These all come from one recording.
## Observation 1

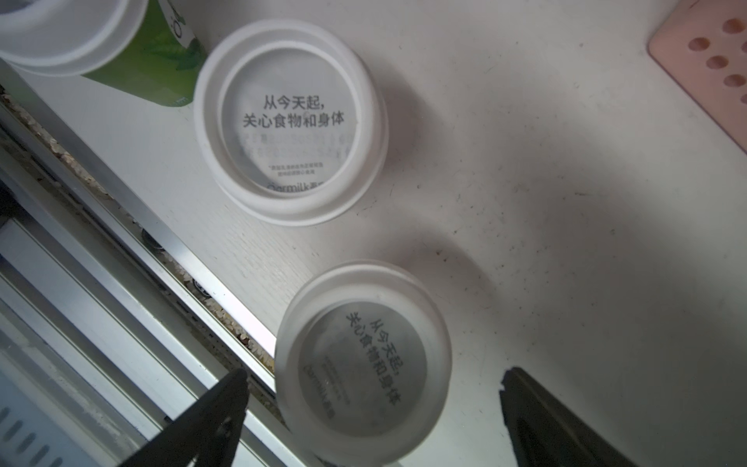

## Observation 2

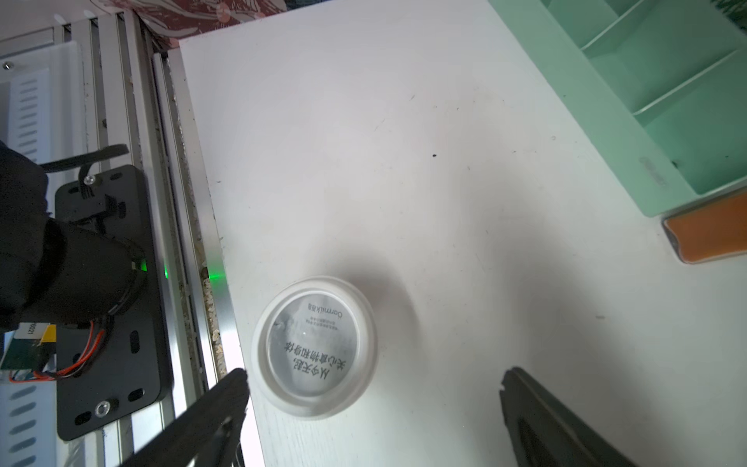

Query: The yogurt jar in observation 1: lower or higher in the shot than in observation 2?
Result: higher
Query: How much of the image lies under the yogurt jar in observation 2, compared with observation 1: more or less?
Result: less
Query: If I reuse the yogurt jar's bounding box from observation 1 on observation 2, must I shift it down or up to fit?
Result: down
